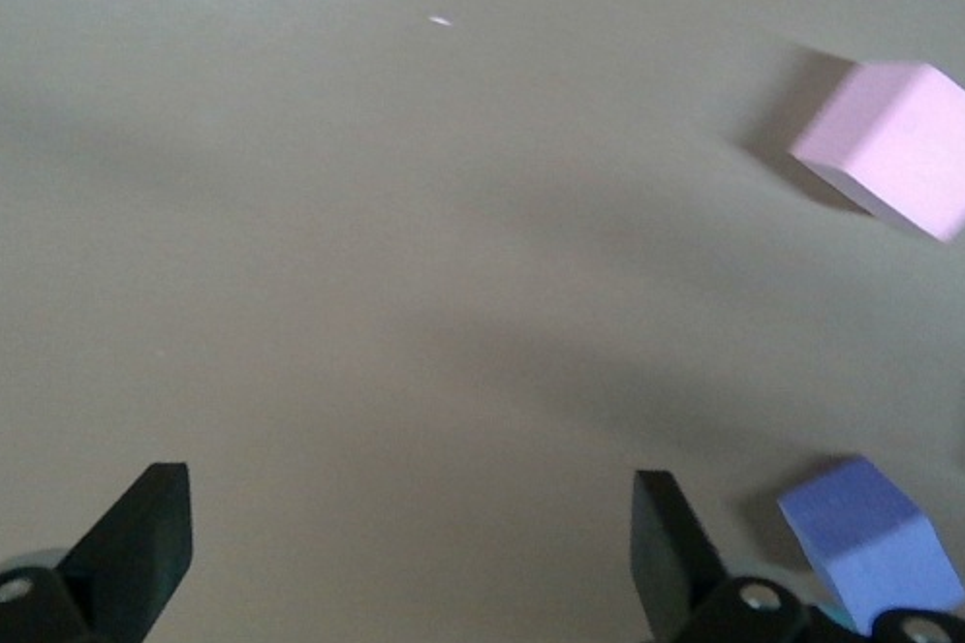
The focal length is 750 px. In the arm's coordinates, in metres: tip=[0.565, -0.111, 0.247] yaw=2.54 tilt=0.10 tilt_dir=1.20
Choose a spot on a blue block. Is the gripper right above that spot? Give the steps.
Blue block: at (872, 549)
Going straight down, the gripper lands at: (430, 251)
Gap right in the picture: about 0.231 m
Gap up in the picture: about -0.154 m
Picture right, in the arm's axes = (cos(yaw), sin(yaw)) = (cos(2.54), sin(2.54)) = (-0.824, 0.566)
Picture up, in the arm's axes = (-sin(yaw), cos(yaw)) = (-0.566, -0.824)
Move = gap right * picture right + gap up * picture up = 0.231 * (-0.824, 0.566) + (-0.154) * (-0.566, -0.824) = (-0.103, 0.258) m
New position = tip + move = (0.565, -0.111) + (-0.103, 0.258) = (0.462, 0.147) m
Length of the move = sqrt((-0.103)^2 + 0.258^2) = 0.278 m
Lined up (within 0.02 m)? 0.278 >= 0.02, so no
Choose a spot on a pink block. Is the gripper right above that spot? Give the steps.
Pink block: at (900, 138)
Going straight down, the gripper lands at: (430, 251)
Gap right in the picture: about 0.221 m
Gap up in the picture: about 0.062 m
Picture right, in the arm's axes = (cos(yaw), sin(yaw)) = (cos(2.54), sin(2.54)) = (-0.824, 0.566)
Picture up, in the arm's axes = (-sin(yaw), cos(yaw)) = (-0.566, -0.824)
Move = gap right * picture right + gap up * picture up = 0.221 * (-0.824, 0.566) + 0.062 * (-0.566, -0.824) = (-0.217, 0.074) m
New position = tip + move = (0.565, -0.111) + (-0.217, 0.074) = (0.348, -0.037) m
Length of the move = sqrt((-0.217)^2 + 0.074^2) = 0.229 m
Lined up (within 0.02 m)? 0.229 >= 0.02, so no
